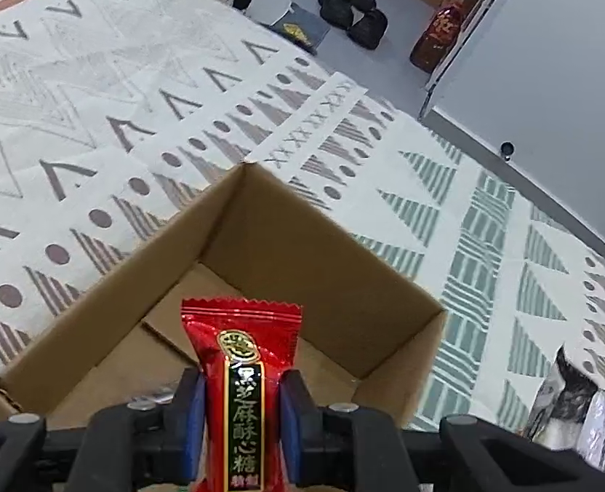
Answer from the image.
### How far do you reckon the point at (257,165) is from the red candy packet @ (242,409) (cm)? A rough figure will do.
21 cm

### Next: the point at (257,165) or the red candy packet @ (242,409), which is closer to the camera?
the red candy packet @ (242,409)

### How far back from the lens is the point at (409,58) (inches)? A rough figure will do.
76 in

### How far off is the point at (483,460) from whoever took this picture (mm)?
81 mm

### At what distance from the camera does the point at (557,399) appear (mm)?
179 mm

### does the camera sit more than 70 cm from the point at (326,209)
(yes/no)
no

